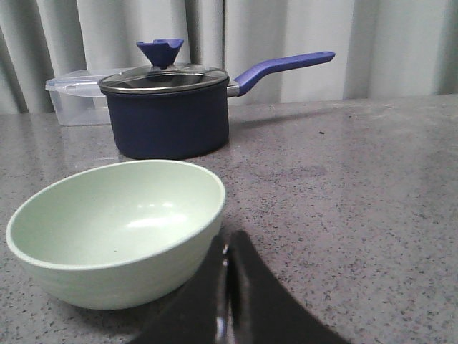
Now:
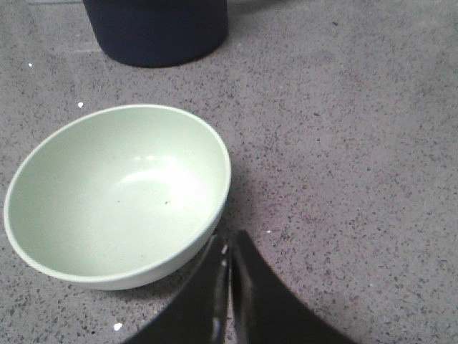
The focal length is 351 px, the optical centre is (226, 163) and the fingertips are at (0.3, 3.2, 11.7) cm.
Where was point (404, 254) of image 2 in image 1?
[408, 291]
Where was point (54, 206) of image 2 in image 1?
[52, 243]
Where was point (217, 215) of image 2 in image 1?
[214, 219]
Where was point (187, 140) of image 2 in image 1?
[188, 190]
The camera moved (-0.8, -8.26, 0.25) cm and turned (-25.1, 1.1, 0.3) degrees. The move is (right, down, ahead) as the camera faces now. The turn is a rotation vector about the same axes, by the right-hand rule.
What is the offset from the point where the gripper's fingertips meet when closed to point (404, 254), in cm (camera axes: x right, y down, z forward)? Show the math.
Match in image 1: (408, 291)
Lens distortion: small
Corrected for the turn = (408, 291) rotated by (25.1, -1.1, -0.3) degrees = (390, 131)
Shift in y = 131 - 254 = -123 px
Pixels from centre = 131 - 163 = -32 px
Depth = (focal length × move down - pixels from centre × move ahead) / shift = (351 × (-8.26) - (-32) × 0.25) / (-123) = (-2899.26 - (-8)) / (-123) = -2891.26 / (-123) = 23.5 cm
Right of the camera = (x - centre x) × depth / focal length = (404 - 226) × 23.5 / 351 = 11.9 cm
Down from the camera = (y - centre y) × depth / focal length = (254 - 163) × 23.5 / 351 = 6.1 cm
From the fingertips = (right, down, depth) - fingertips = (11.9, 6.1, 23.5) - (0.3, 3.2, 11.7) = (11.6, 2.9, 11.8) cm
Between the fingers? no
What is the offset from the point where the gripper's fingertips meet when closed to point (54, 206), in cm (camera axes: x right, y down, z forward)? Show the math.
Match in image 1: (52, 243)
Lens distortion: small
Corrected for the turn = (52, 243) rotated by (25.1, -1.1, -0.3) degrees = (44, 88)
Shift in y = 88 - 206 = -118 px
Pixels from centre = 88 - 163 = -75 px
Depth = (focal length × move down - pixels from centre × move ahead) / shift = (351 × (-8.26) - (-75) × 0.25) / (-118) = (-2899.26 - (-18.75)) / (-118) = -2880.51 / (-118) = 24.4 cm
Right of the camera ≈ -11.8 cm
Down from the camera ≈ 3.0 cm
From the fingertips = (right, down, depth) - fingertips = (-11.8, 3.0, 24.4) - (0.3, 3.2, 11.7) = (-12.1, -0.2, 12.7) cm
Between the fingers? no
